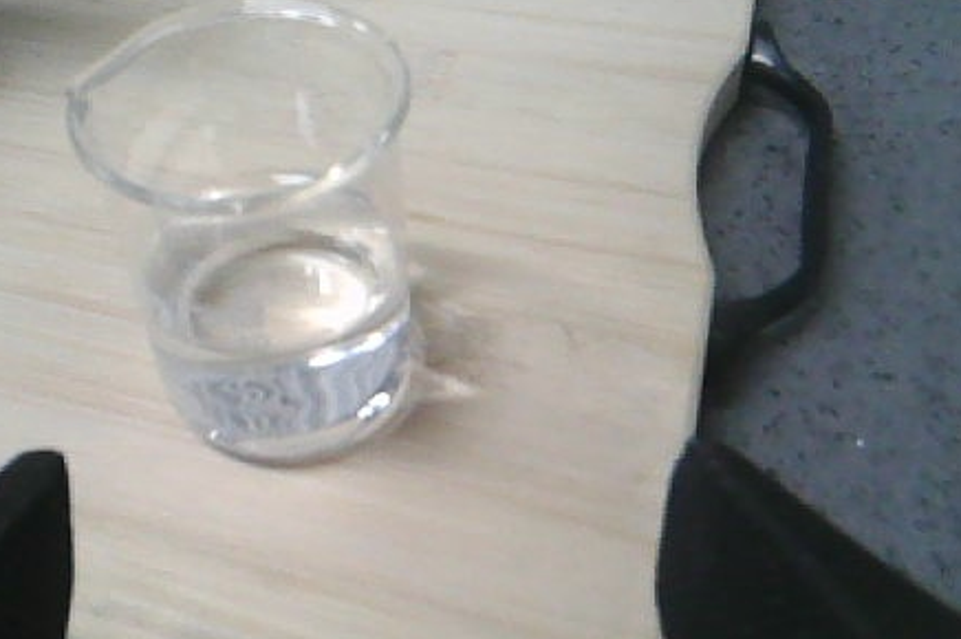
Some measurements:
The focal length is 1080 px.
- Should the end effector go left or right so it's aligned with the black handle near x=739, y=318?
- Easy: right.
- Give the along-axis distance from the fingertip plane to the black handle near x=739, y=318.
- Around 8.4 cm to go.
